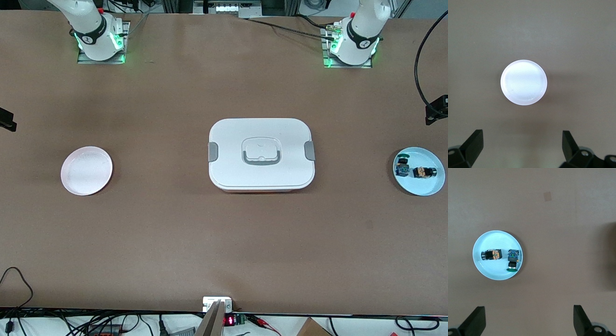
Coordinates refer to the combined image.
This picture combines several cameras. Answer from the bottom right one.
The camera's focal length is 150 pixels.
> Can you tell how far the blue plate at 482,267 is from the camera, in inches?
22.1 in.
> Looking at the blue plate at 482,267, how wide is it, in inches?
7.3 in.
